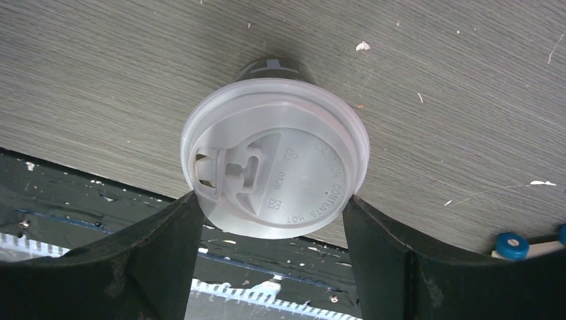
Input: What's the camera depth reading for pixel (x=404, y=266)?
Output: ~78 millimetres
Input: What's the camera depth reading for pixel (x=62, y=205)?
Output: ~282 millimetres
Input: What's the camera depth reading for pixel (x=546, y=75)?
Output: ~224 millimetres
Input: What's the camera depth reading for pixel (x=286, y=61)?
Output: ~206 millimetres
